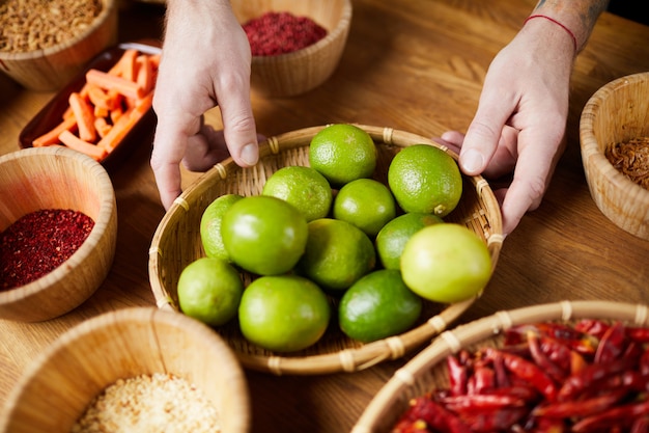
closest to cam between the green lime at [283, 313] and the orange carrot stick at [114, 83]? the green lime
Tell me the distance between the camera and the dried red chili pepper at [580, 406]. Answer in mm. 458 millimetres
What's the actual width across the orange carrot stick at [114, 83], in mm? 13 millimetres
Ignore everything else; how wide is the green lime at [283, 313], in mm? 50 millimetres
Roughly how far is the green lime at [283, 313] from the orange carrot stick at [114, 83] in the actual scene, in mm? 338 millimetres
